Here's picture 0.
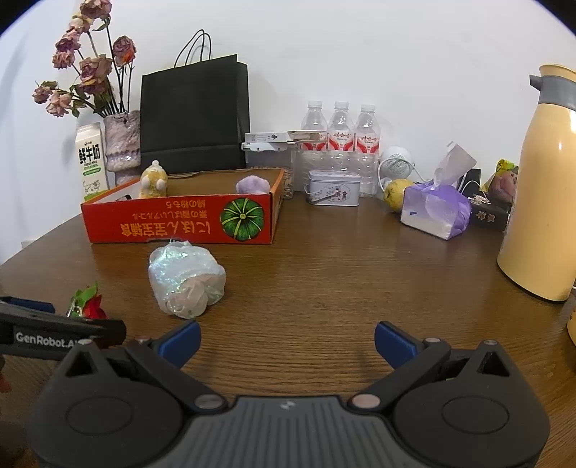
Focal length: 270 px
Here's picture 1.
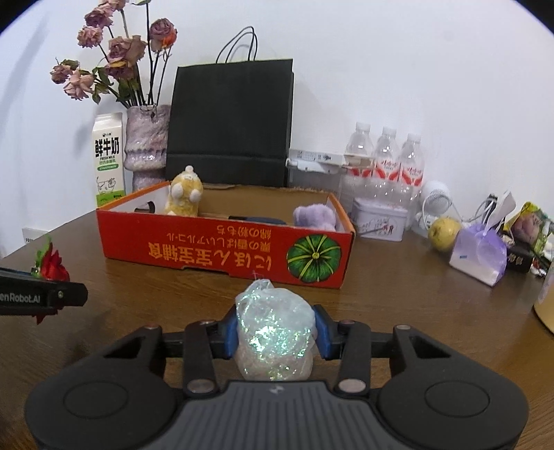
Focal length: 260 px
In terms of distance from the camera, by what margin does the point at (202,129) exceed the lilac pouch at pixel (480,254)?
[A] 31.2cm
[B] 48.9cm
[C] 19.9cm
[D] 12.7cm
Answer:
D
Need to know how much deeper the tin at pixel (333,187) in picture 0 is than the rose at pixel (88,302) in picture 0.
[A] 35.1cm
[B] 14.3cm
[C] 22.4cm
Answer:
A
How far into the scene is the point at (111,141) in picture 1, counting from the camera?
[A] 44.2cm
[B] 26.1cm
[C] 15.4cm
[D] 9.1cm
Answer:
A
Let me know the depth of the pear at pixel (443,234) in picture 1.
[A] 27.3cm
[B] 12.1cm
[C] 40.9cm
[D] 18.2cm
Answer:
C
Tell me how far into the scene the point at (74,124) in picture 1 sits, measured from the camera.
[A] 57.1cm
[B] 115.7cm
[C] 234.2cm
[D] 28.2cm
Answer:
A
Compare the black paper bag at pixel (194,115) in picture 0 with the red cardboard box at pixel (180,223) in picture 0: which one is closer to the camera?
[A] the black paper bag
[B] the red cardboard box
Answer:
B
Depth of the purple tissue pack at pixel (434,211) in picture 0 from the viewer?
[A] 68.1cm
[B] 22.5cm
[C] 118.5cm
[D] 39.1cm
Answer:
D
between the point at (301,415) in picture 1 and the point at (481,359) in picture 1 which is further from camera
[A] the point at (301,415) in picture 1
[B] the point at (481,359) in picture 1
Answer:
B
